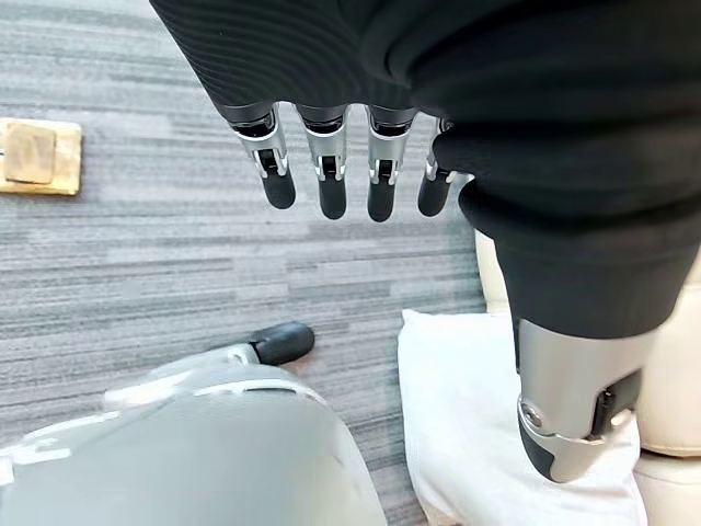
Input: Compared to the point at column 301, row 86, how much farther from the lens is the point at column 291, row 425 (metres)? Digits only.
Output: 0.127
Input: What distance is the point at column 415, row 333 from the camera at (metres)? Digits only.
Output: 0.622
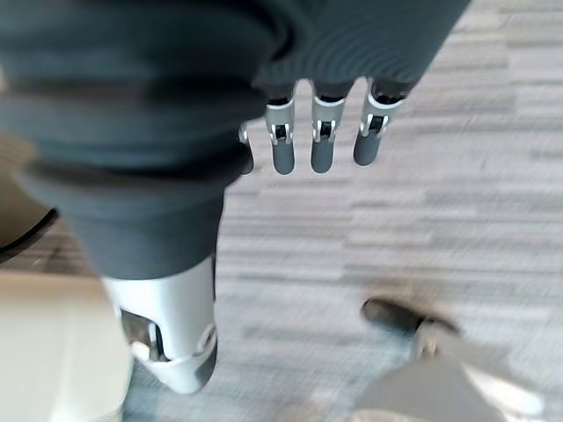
Input: Compared to the point at column 245, row 162, how much farther from the lens is the point at column 242, row 386 (metres)? Digits only.
Output: 0.527
Input: What distance is the point at column 556, row 320 from the camera at (metres)? Digits only.
Output: 0.519
